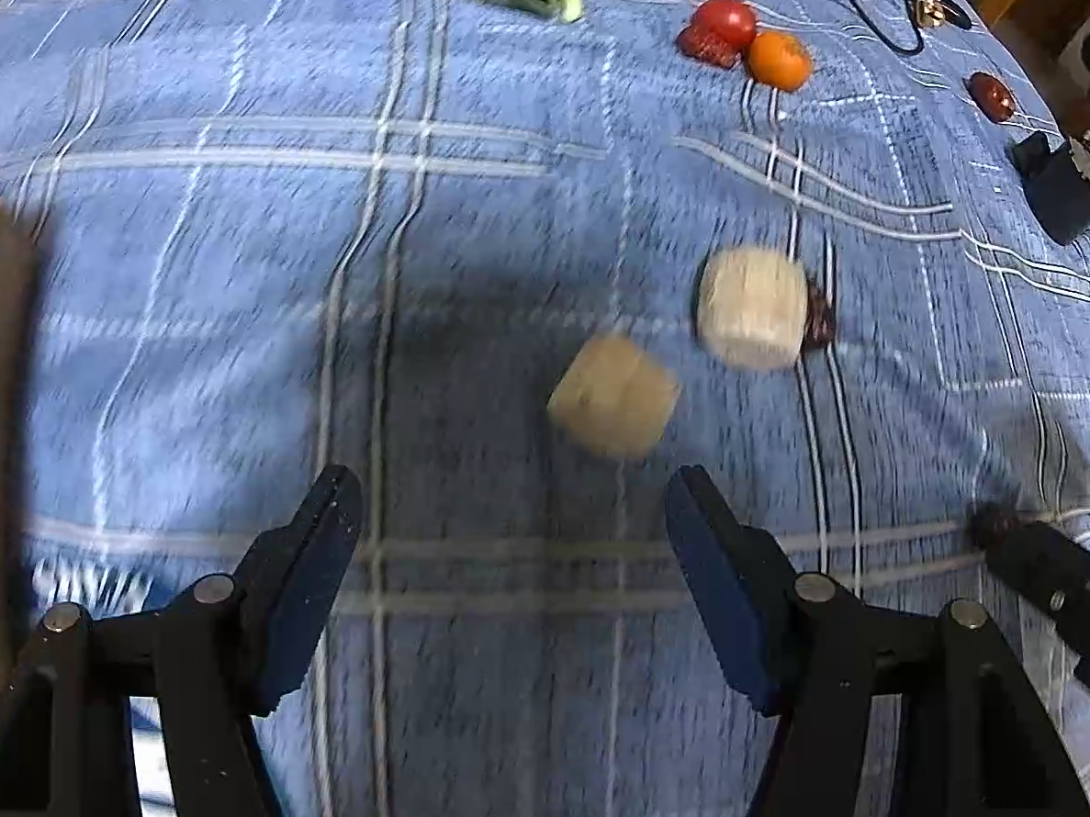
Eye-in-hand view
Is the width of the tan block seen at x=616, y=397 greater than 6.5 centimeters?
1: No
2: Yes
1
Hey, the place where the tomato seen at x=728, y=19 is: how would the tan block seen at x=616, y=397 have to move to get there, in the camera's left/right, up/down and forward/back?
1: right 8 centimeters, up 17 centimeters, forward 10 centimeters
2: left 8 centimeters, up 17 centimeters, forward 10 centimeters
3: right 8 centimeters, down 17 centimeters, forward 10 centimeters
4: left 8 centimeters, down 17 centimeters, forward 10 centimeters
1
